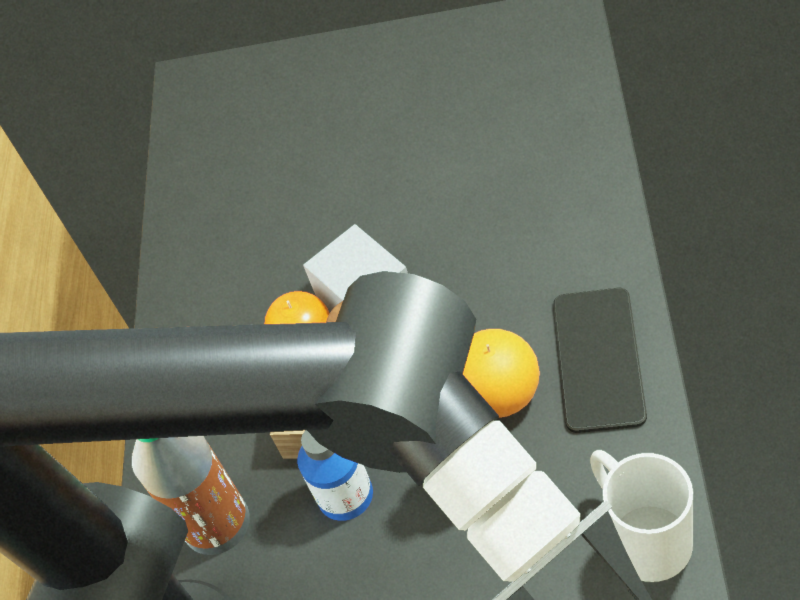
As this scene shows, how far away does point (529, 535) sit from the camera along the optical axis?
0.841 meters

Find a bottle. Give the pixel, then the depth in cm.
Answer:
(334, 480), 114.8 cm

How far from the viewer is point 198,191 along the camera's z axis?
4.859ft

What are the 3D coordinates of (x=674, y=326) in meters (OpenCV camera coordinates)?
(0.463, 0.045, 2.196)

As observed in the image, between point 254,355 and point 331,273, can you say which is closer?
point 254,355

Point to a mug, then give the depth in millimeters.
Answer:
(649, 506), 1158 millimeters

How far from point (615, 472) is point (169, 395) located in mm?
427

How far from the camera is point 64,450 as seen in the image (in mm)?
1762

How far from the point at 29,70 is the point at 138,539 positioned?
2111 millimetres

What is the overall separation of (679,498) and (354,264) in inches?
15.46

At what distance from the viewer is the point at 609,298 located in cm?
128.6

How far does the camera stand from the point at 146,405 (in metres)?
0.814

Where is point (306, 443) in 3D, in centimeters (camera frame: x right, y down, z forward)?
(-8.2, 12.5, 113.6)

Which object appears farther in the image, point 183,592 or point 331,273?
point 331,273

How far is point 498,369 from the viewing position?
118.5 cm

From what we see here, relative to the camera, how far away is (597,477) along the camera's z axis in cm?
114.5

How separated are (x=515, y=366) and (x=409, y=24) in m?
0.559

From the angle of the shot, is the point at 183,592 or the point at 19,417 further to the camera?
the point at 183,592

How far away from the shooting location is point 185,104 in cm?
156.6
